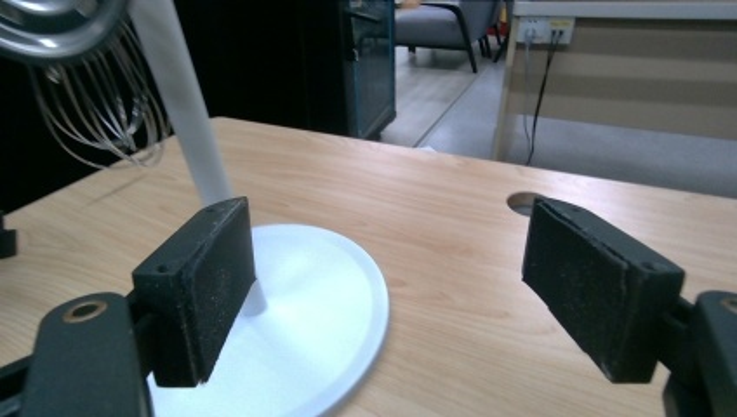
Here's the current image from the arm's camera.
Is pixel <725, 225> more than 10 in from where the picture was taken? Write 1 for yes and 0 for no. 1
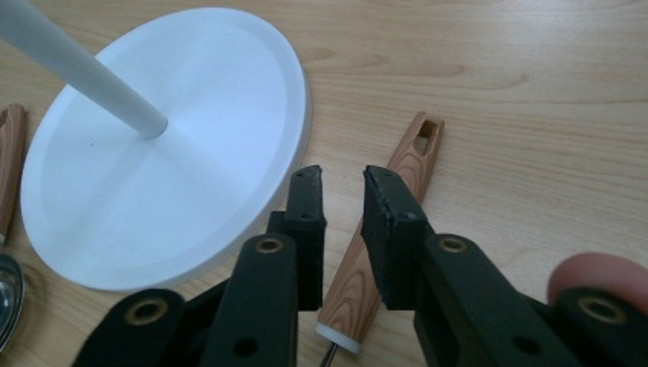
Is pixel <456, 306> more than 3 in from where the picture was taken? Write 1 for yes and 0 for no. 0
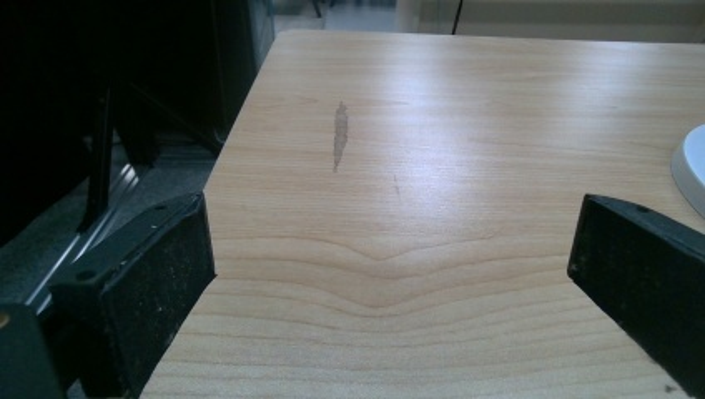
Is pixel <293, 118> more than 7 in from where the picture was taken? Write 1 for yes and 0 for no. 1
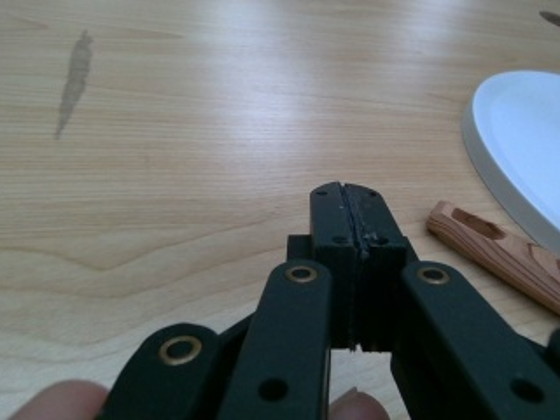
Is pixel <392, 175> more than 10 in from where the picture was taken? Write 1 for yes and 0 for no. 0
